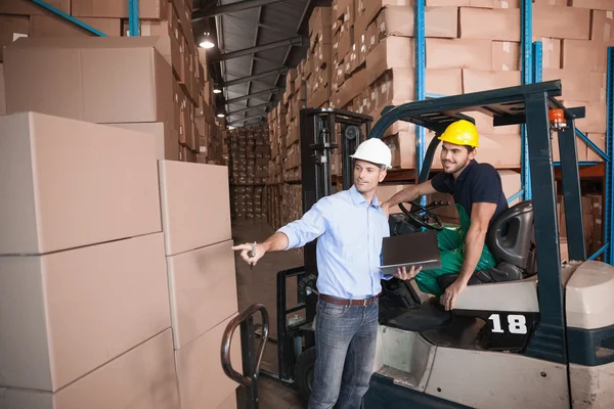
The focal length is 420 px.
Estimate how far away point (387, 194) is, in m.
3.781
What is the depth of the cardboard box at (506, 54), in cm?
381.2
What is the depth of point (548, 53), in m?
3.965
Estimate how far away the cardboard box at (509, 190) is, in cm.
381.6
